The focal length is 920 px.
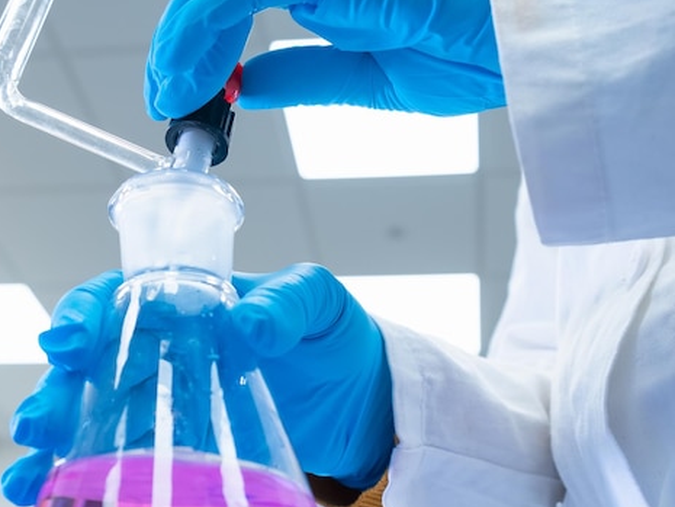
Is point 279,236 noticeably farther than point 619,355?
Yes

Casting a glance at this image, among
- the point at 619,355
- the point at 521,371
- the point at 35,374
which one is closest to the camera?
the point at 619,355

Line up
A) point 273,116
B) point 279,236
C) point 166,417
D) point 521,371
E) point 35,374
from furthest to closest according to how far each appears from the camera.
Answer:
point 35,374 → point 279,236 → point 273,116 → point 521,371 → point 166,417

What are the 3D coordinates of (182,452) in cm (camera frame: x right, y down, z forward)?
(-6, 8, 35)

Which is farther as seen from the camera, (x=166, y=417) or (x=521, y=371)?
(x=521, y=371)

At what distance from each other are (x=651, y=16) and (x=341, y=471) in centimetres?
36

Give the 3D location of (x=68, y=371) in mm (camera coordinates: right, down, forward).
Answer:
(-124, 54, 418)

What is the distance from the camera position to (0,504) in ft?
13.0

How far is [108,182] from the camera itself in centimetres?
244

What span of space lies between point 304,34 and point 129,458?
1.76m

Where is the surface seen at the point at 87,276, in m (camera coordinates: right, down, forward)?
(-0.79, 0.07, 2.87)

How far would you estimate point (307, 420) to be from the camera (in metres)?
0.59

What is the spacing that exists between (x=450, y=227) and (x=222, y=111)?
203cm

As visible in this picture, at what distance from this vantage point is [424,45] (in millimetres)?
595

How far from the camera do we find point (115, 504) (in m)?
0.32

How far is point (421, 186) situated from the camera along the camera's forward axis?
238 cm

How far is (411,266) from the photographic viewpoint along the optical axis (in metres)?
2.70

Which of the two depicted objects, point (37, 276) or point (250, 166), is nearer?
point (250, 166)

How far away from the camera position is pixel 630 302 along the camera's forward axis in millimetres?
584

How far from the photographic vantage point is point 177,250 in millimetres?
433

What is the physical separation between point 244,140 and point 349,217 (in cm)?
42

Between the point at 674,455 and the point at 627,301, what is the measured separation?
10 centimetres

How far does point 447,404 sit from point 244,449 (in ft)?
0.88
